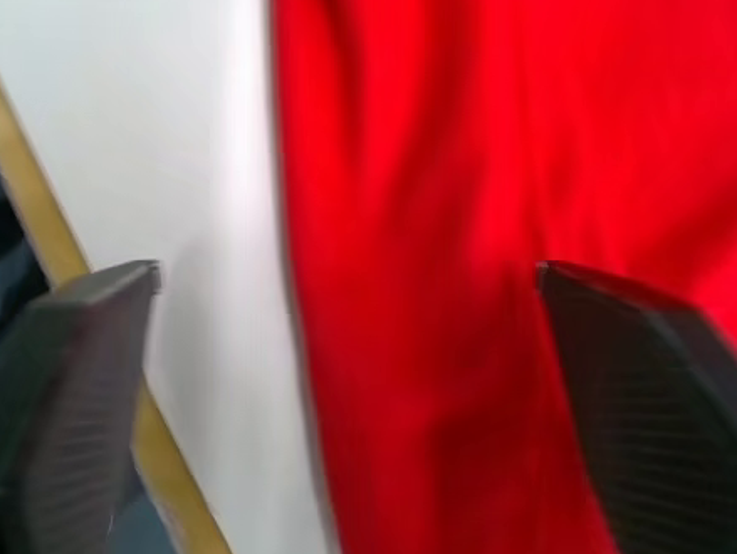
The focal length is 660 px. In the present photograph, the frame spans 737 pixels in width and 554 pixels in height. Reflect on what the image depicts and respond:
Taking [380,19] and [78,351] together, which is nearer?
[78,351]

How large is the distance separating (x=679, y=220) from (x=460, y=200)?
0.121ft

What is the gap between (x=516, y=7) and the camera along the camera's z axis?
0.115 metres

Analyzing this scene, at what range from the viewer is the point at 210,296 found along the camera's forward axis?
0.116 meters

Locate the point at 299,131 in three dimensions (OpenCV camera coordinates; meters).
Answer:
(-0.012, -0.026, 0.118)

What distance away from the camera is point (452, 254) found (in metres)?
0.113

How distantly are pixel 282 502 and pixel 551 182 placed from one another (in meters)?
0.070

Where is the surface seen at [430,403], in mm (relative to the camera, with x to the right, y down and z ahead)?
(10, 20, 110)

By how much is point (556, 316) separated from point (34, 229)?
0.307ft

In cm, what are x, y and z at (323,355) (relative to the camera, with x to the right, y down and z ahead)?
(-0.8, 1.3, 11.3)

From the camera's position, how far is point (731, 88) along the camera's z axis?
119mm

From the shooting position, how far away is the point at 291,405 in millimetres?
114

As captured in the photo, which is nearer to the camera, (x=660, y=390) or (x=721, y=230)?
(x=660, y=390)

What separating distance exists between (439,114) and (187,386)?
0.210 ft

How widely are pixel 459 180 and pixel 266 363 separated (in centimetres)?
4.6

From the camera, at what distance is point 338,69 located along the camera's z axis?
0.387ft

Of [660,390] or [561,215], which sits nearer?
[660,390]

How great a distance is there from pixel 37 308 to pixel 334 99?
0.064 metres

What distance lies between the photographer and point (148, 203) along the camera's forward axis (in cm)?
12.0

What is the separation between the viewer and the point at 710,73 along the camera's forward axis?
119mm

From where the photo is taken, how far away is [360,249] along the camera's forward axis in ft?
0.377
